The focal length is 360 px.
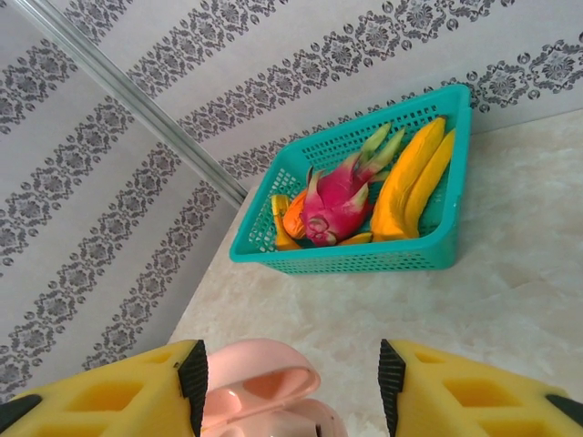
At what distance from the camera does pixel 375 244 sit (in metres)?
0.391

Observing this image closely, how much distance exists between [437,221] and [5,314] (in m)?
0.693

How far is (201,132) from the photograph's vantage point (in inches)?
31.61

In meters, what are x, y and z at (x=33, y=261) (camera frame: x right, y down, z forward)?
(-0.450, 0.069, 0.618)

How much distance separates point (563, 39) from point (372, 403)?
467 millimetres

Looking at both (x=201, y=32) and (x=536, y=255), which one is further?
(x=201, y=32)

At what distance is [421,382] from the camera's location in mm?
67

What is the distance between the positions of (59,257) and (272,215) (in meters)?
0.398

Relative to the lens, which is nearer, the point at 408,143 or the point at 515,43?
the point at 515,43

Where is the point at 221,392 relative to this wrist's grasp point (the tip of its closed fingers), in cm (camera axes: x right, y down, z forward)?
(-2.2, 1.6, 1.4)

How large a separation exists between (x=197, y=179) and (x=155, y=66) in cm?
27.2

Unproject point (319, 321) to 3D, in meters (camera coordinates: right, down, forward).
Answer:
(0.039, 0.142, 0.513)

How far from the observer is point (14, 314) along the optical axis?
592 mm

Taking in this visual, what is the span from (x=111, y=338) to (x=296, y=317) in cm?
40.0

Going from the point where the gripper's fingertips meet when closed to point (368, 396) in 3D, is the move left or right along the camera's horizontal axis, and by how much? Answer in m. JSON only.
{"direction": "right", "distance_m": 0.086}

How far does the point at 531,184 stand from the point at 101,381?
0.501m

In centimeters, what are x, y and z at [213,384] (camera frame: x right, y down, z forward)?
(-2.3, 4.7, 10.4)

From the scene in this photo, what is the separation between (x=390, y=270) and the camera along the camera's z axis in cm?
48.4

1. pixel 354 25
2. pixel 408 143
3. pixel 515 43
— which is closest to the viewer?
pixel 515 43

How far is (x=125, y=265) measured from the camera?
731 mm

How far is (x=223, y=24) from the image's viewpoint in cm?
55.5

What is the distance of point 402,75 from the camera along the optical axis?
51.6 centimetres

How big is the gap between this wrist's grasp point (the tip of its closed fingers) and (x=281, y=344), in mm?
18

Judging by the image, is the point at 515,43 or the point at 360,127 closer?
the point at 515,43

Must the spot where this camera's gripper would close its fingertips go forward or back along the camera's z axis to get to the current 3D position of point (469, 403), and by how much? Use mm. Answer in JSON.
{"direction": "back", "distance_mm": 21}

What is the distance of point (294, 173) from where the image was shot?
68.6 cm

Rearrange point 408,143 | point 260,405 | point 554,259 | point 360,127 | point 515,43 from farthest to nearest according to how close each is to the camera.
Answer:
point 360,127
point 408,143
point 515,43
point 554,259
point 260,405
